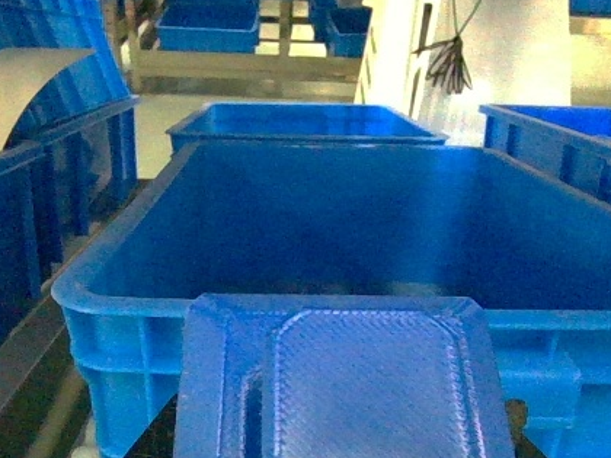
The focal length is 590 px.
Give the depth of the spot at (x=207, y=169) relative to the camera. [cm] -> That's 63.7 cm.
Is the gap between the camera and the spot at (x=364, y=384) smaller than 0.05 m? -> No
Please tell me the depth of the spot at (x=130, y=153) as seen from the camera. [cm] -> Approximately 103.4 cm.
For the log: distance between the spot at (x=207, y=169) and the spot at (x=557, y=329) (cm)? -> About 46.6 cm, straight-line.
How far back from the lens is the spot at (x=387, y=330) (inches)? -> Close to 2.7 in.
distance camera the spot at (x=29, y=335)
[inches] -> 20.1 in or so.
